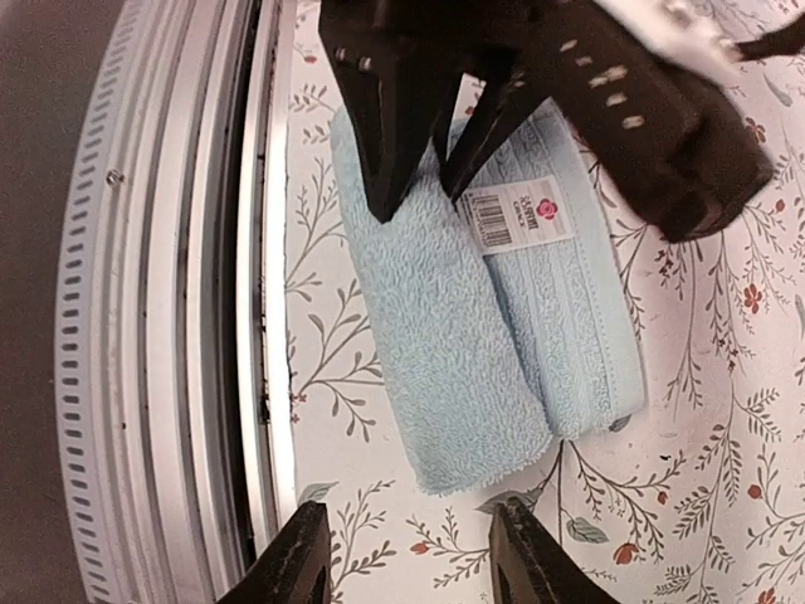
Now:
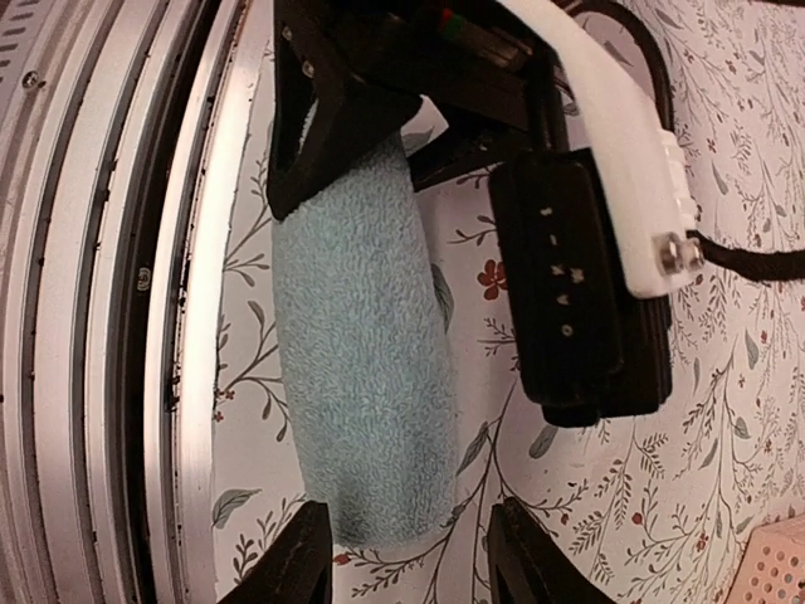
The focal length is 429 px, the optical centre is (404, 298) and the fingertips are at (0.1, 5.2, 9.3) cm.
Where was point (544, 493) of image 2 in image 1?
[632, 470]
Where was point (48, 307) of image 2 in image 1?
[154, 348]
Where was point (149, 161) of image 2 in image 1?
[219, 220]
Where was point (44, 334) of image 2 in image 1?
[153, 369]
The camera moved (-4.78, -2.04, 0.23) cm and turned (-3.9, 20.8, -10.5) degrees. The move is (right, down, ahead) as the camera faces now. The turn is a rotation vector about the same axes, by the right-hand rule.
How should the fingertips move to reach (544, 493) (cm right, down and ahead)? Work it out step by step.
Same point in image 1: (632, 470)
Lens distortion: too large to triangulate
Estimated depth: about 19.6 cm
Right of the camera: about 7.1 cm
Down from the camera: about 10.0 cm
Offset = (right, down, depth) - fingertips = (7.1, 10.0, 19.6) - (0.1, 5.2, 9.3) = (7.0, 4.8, 10.3) cm
Between the fingers? no
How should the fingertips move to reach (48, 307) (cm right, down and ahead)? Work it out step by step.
Same point in image 1: (154, 348)
Lens distortion: too large to triangulate
Estimated depth: about 14.3 cm
Right of the camera: about -15.6 cm
Down from the camera: about 0.4 cm
Offset = (right, down, depth) - fingertips = (-15.6, 0.4, 14.3) - (0.1, 5.2, 9.3) = (-15.7, -4.8, 5.0) cm
Between the fingers? no
